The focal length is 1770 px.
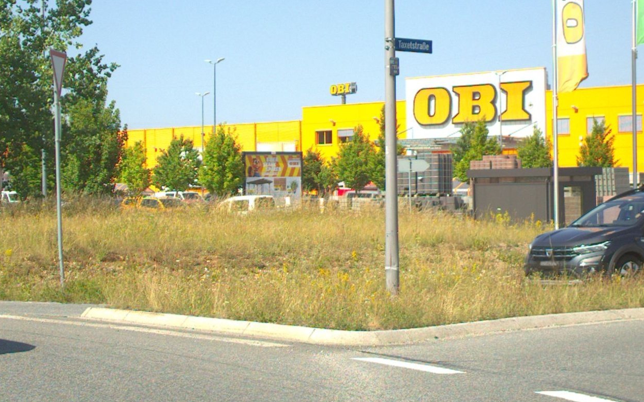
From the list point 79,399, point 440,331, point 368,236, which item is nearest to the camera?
point 79,399

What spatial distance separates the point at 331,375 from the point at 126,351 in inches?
104

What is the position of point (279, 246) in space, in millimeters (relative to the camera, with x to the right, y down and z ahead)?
(-765, 801, 31766)

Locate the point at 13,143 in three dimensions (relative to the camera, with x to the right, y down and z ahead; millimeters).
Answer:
(-7193, -1341, 41236)

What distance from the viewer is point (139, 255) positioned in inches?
1183

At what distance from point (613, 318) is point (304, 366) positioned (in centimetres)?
722

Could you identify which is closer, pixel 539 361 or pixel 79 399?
pixel 79 399

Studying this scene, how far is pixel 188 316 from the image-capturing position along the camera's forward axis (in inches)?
735

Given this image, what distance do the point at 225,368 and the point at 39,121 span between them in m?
30.4

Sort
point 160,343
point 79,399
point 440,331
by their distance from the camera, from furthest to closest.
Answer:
1. point 440,331
2. point 160,343
3. point 79,399

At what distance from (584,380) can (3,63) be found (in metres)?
28.7

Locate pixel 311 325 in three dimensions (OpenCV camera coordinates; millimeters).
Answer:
(-99, 1206, 17221)

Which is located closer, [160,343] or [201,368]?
[201,368]

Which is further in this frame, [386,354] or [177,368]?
[386,354]

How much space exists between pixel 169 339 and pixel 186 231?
1502 cm

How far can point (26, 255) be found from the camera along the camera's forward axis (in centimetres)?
2931

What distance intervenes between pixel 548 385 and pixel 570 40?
29.8m

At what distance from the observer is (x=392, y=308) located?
17968 mm

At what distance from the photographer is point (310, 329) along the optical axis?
17.1m

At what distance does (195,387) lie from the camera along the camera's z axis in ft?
41.1

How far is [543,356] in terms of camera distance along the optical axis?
15.6 m

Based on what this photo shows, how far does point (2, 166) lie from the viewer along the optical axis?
4192cm

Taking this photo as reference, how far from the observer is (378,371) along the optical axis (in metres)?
13.6
